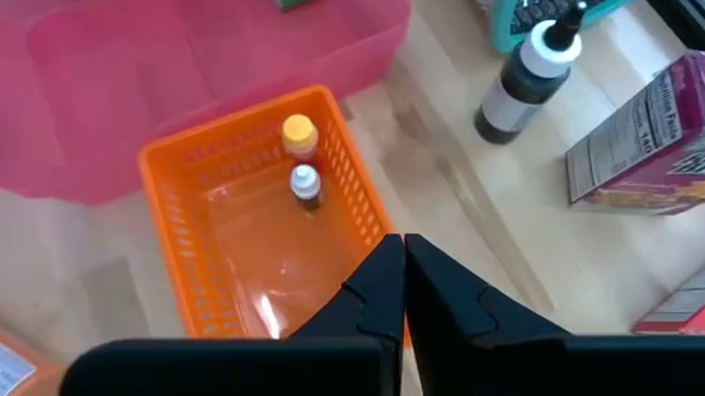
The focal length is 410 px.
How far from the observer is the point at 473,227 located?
10.82 inches

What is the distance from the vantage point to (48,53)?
314mm

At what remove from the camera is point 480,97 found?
0.996 ft

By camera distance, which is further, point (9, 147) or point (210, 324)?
point (9, 147)

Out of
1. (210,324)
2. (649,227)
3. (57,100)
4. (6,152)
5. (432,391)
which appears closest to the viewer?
(432,391)

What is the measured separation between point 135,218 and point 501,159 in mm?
252

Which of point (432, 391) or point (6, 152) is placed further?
point (6, 152)

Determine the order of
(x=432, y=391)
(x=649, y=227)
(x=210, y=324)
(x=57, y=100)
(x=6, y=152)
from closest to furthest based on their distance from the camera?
(x=432, y=391)
(x=210, y=324)
(x=6, y=152)
(x=649, y=227)
(x=57, y=100)

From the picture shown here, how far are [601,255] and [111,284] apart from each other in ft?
1.041

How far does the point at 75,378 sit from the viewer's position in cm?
3.8

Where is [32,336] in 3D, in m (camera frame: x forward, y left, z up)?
(0.256, 0.191, -0.083)

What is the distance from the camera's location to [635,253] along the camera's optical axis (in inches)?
10.59

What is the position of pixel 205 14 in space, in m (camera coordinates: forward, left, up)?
(0.324, 0.115, 0.144)

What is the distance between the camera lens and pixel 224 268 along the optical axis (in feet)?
0.863

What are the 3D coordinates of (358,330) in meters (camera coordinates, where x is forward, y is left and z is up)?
(0.061, -0.001, -0.019)

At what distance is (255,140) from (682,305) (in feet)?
0.901

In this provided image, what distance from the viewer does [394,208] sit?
0.279 m

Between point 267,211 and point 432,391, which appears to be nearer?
point 432,391

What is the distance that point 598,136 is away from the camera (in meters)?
0.239

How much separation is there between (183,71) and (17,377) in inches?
8.32

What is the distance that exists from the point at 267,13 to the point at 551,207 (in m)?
0.260

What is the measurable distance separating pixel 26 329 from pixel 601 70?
43.4cm

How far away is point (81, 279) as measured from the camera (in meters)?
0.266
